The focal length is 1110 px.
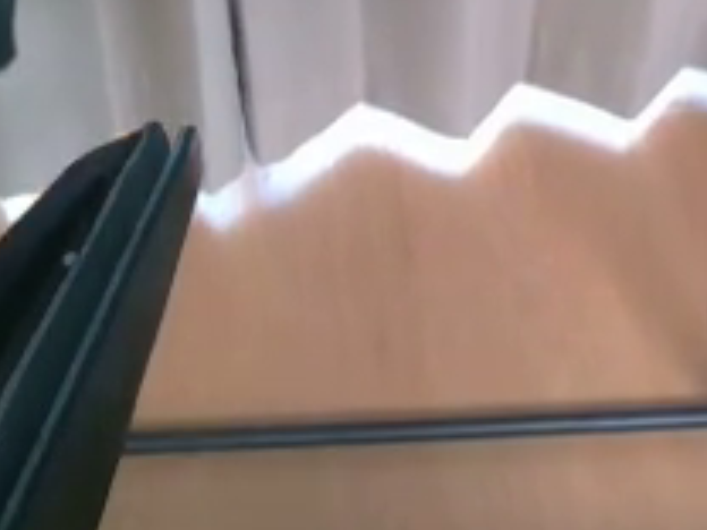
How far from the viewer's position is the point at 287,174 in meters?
1.185

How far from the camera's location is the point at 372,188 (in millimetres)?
1179

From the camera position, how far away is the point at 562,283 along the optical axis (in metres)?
1.088

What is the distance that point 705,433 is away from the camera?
973 mm

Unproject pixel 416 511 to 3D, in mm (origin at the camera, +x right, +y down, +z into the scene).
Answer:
(55, 204, 943)

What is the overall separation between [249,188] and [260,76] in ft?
0.500

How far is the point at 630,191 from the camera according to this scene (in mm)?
1163

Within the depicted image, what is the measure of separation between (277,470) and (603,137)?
519 millimetres

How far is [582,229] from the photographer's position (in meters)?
1.133

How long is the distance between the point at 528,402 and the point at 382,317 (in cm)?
16.5

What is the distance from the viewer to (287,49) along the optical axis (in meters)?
1.054

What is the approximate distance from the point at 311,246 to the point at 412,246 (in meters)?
0.102

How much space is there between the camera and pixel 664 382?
101.0 cm

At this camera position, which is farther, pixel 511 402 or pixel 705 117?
pixel 705 117

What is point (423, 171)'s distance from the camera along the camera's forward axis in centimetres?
119.0

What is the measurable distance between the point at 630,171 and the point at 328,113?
33.0 cm

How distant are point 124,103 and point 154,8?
148mm

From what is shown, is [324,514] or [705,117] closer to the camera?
[324,514]

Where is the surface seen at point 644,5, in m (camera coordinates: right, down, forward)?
(0.283, -0.254, 1.050)

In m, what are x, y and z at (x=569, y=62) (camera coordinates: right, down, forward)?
(0.226, -0.212, 1.142)

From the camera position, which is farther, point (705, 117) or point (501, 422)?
point (705, 117)
